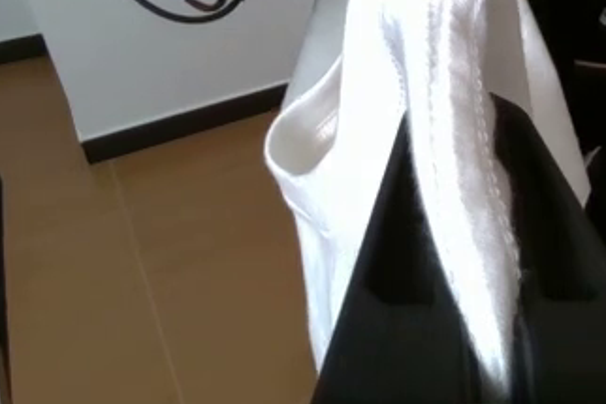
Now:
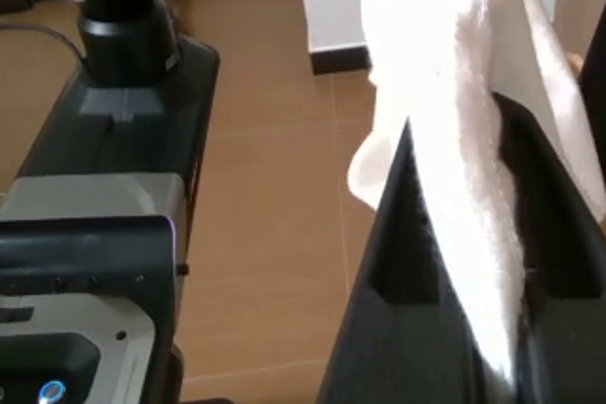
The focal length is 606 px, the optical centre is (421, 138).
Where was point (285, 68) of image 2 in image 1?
[53, 163]
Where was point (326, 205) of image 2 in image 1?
[135, 298]
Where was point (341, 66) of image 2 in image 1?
[123, 149]
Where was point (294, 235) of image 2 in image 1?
[104, 345]
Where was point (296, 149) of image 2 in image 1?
[85, 250]
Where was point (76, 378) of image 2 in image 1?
out of view
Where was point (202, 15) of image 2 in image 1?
out of view
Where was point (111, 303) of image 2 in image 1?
out of view
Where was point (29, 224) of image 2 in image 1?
out of view
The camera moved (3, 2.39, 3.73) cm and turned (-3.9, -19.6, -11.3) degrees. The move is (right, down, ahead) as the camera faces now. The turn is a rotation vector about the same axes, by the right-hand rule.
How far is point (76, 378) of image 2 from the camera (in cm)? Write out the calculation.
Match in image 1: out of view, so can't triangulate
Depth ≈ 41.8 cm
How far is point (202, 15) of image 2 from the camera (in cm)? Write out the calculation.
Match in image 1: out of view, so can't triangulate
Depth ≈ 229.0 cm
